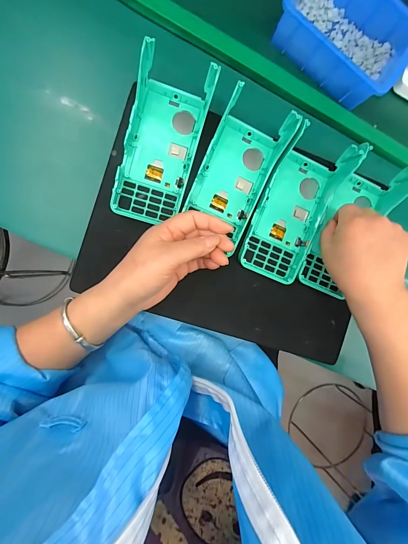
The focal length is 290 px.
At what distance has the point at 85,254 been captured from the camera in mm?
325

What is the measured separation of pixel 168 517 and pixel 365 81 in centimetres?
44.4

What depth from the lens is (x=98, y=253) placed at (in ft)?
1.083

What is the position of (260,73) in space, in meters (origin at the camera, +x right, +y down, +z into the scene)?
(0.068, -0.240, 0.349)

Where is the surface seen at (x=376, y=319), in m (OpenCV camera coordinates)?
(0.165, 0.046, 0.275)

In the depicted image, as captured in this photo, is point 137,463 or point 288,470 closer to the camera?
point 137,463

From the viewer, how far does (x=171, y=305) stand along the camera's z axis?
0.327 meters

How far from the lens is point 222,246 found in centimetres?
29.9

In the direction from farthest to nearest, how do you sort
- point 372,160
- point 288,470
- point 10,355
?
point 372,160 → point 10,355 → point 288,470

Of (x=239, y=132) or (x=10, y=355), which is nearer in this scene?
(x=10, y=355)

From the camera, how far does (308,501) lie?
0.709 feet

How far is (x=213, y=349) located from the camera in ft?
1.295

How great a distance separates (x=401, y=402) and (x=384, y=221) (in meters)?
0.172

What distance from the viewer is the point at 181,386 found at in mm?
216

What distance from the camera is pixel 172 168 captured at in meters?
0.331

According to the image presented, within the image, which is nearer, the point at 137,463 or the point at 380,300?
the point at 137,463

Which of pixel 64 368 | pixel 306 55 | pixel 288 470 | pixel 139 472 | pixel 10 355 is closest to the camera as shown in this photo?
pixel 139 472

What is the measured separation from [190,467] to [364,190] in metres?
0.372

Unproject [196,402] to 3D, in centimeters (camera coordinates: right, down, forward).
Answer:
(-0.7, 12.0, 26.4)

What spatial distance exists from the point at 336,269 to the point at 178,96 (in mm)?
261

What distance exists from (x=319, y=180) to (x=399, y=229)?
0.114 meters

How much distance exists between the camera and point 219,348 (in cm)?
39.8

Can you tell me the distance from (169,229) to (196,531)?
0.245m
